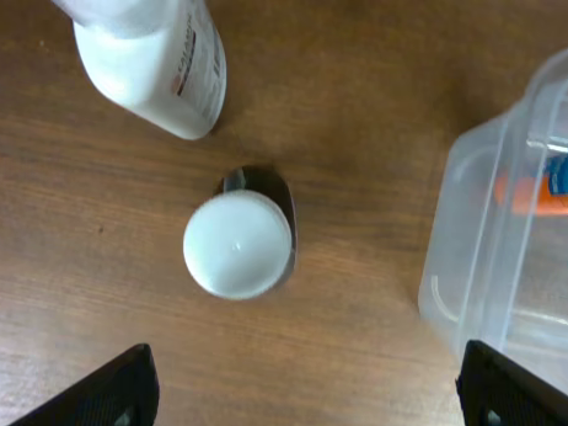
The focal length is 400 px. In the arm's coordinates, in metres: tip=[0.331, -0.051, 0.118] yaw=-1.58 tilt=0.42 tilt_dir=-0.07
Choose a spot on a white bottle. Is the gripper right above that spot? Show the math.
White bottle: at (148, 41)
Spot straight below the gripper: (304, 274)
Offset right in the picture ~ -0.048 m
Offset up in the picture ~ 0.087 m
Picture right, in the arm's axes = (cos(yaw), sin(yaw)) = (cos(-1.58), sin(-1.58)) = (-0.009, -1.000)
Picture up, in the arm's axes = (-sin(yaw), cos(yaw)) = (1.000, -0.009)
Move = offset right * picture right + offset up * picture up = -0.048 * (-0.009, -1.000) + 0.087 * (1.000, -0.009) = (0.087, 0.047) m
Target = tip + move = (0.331, -0.051) + (0.087, 0.047) = (0.418, -0.004) m
Length of the move = sqrt(0.087**2 + 0.047**2) = 0.099 m
Lined up (within 0.02 m)? 0.099 >= 0.02, so no
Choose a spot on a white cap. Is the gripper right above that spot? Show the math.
White cap: at (239, 233)
Spot straight below the gripper: (304, 274)
Offset right in the picture ~ -0.019 m
Offset up in the picture ~ 0.031 m
Picture right, in the arm's axes = (cos(yaw), sin(yaw)) = (cos(-1.58), sin(-1.58)) = (-0.009, -1.000)
Picture up, in the arm's axes = (-sin(yaw), cos(yaw)) = (1.000, -0.009)
Move = offset right * picture right + offset up * picture up = -0.019 * (-0.009, -1.000) + 0.031 * (1.000, -0.009) = (0.031, 0.019) m
Target = tip + move = (0.331, -0.051) + (0.031, 0.019) = (0.362, -0.032) m
Length of the move = sqrt(0.031**2 + 0.019**2) = 0.036 m
Lined up (within 0.02 m)? 0.036 >= 0.02, so no
